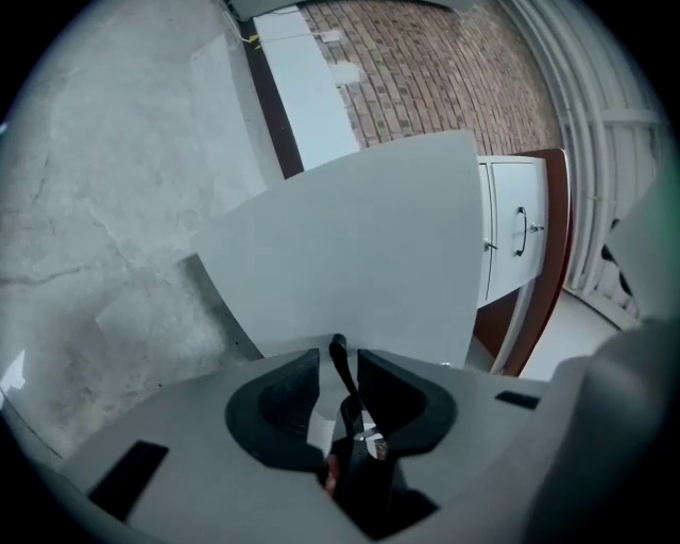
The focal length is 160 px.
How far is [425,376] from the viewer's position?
0.057 metres

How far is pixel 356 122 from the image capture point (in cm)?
58.2

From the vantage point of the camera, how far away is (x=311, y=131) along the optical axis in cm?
55.9

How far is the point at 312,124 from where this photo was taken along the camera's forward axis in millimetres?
550

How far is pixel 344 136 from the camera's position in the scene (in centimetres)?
59.8

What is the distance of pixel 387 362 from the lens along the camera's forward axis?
7.6 cm

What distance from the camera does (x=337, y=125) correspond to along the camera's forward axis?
1.883ft

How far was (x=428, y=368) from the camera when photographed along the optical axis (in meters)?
0.064

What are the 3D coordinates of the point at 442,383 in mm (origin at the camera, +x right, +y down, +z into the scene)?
(41, 45, 49)

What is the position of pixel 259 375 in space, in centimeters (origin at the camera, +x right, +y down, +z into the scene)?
(-3.6, 4.8, 6.1)

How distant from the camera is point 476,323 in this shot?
0.673 m
